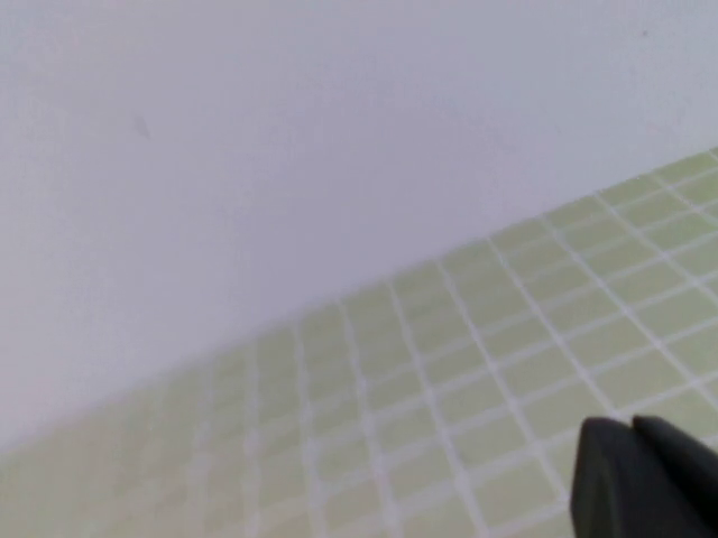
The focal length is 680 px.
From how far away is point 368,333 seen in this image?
0.517 metres

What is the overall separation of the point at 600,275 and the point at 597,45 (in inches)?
6.70

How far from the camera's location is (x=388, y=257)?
58.9cm

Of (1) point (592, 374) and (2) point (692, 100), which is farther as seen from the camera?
(2) point (692, 100)

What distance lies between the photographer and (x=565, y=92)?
522 millimetres

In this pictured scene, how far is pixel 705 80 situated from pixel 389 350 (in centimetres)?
32.0

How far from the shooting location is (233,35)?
48.5 centimetres

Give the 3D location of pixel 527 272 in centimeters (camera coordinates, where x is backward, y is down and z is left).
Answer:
(-51.5, -0.8, -12.9)

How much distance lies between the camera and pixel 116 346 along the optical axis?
0.615m

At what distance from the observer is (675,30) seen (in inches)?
19.83

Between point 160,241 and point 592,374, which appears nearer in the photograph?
point 592,374

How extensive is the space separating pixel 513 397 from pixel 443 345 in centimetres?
7.3

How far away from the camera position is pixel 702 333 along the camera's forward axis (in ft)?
1.356

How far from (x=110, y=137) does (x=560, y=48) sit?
343mm

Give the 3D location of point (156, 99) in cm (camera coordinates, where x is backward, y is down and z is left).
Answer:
(-50.9, -13.7, 14.9)

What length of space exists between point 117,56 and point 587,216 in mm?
380

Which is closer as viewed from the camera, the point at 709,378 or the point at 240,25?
the point at 709,378

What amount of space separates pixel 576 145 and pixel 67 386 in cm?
46.9

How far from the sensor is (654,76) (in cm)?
52.2

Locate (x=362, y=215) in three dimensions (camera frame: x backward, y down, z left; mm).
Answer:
(-567, -57, -5)

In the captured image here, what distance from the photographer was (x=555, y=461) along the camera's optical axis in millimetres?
373
